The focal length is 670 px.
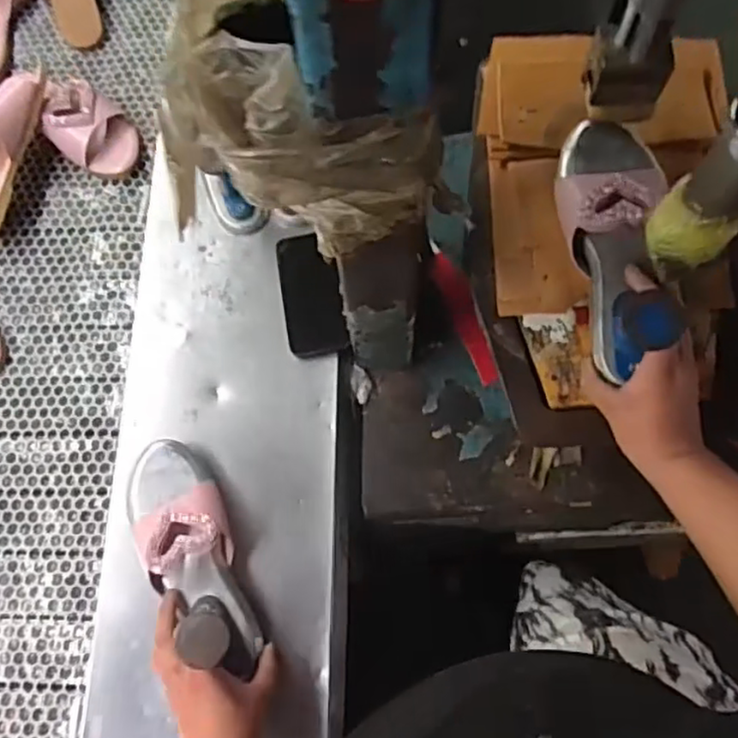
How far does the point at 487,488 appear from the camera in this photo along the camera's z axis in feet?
2.45

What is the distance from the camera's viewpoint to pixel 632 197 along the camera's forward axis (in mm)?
584

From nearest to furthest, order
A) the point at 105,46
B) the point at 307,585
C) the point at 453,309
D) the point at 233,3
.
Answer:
the point at 233,3
the point at 307,585
the point at 453,309
the point at 105,46

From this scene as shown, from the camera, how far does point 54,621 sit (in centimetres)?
71.3

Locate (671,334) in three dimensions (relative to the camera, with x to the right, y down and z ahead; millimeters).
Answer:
(232, -26, 514)

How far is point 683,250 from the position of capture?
45.2 cm

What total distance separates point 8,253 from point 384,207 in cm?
60.2

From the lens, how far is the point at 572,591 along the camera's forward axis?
2.621 feet

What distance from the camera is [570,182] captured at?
62.2cm

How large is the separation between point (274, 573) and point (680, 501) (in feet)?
1.31

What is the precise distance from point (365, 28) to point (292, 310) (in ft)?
1.54

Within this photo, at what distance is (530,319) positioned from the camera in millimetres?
625

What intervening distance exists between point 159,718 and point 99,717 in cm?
5.7

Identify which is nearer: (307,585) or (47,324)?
(307,585)

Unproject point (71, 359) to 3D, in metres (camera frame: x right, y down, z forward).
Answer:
(-0.355, -0.011, 0.800)

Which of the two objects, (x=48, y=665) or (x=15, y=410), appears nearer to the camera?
(x=48, y=665)

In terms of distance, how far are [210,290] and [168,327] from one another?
0.07 metres

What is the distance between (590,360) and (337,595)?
1.149 feet

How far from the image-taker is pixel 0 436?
780 millimetres

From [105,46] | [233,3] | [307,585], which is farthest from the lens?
[105,46]

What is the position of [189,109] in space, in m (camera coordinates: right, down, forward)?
(-0.107, -0.155, 0.402)

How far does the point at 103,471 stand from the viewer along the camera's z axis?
761 millimetres

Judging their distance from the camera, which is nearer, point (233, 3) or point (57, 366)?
point (233, 3)
